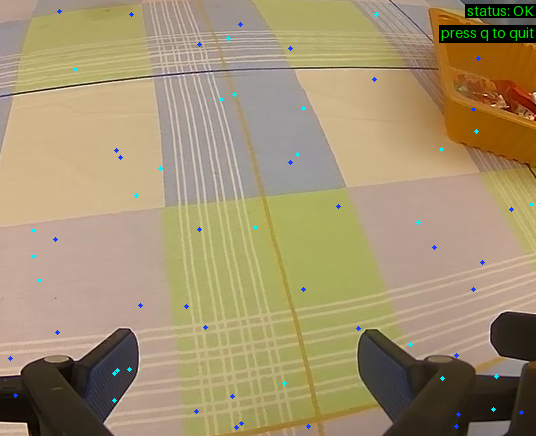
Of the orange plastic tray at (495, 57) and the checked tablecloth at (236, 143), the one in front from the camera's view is the checked tablecloth.
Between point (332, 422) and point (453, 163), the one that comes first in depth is point (332, 422).
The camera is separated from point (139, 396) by 25.5 cm.
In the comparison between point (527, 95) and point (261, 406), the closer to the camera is point (261, 406).
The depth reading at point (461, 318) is 31.3 cm.
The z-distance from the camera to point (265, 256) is 32.9 cm.
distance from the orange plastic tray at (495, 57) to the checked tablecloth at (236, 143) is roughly 36.8 cm
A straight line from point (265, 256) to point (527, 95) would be 37.8 cm long.
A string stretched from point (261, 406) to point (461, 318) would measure 16.0 cm.
